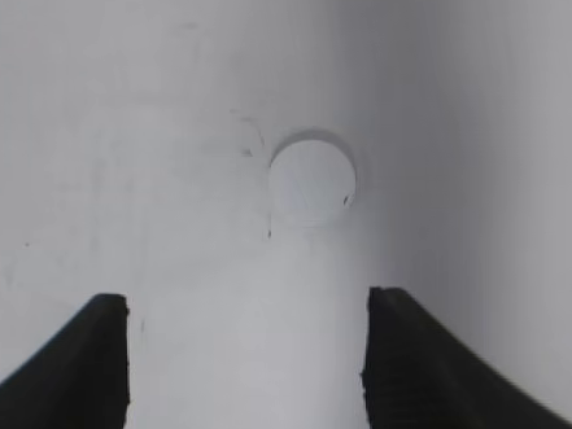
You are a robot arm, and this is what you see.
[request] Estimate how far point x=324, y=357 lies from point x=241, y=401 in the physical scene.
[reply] Approximately 2 in.
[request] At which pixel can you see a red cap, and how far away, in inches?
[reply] I can't answer that: there isn't a red cap in the photo.
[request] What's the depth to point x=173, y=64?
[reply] I'd estimate 11 in.
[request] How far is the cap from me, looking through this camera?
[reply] Around 11 in.
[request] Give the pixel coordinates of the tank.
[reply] The camera can't see the tank from here.
